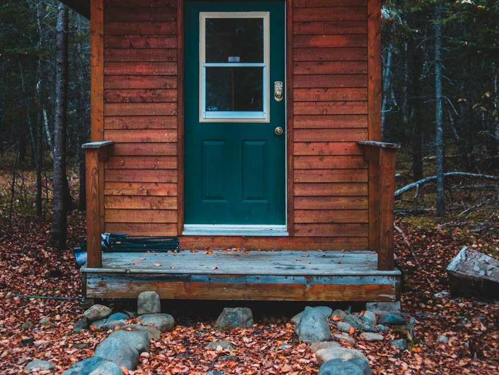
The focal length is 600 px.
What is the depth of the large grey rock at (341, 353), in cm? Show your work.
Edge pixels: (316, 359), (361, 352)
Real size ≈ 34.5 cm
Apparent size = √((361 - 316)² + (359 - 352)²) = 46 px
Distance = focal length · real size / apparent size = 600 · 34.5 / 46 = 450.0 cm
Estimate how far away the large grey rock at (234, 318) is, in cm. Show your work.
Edge pixels: (216, 320), (253, 320)
Real size ≈ 34.3 cm
Apparent size = 253 - 216 = 37 px
Distance = focal length · real size / apparent size = 600 · 34.3 / 37 = 556.2 cm
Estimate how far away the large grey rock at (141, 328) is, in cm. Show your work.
Edge pixels: (126, 325), (160, 338)
Real size ≈ 31.7 cm
Apparent size = √((160 - 126)² + (338 - 325)²) = 36 px
Distance = focal length · real size / apparent size = 600 · 31.7 / 36 = 528.3 cm
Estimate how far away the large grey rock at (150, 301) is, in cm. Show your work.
Edge pixels: (148, 290), (148, 313)
Real size ≈ 21.7 cm
Apparent size = 313 - 290 = 23 px
Distance = focal length · real size / apparent size = 600 · 21.7 / 23 = 566.1 cm
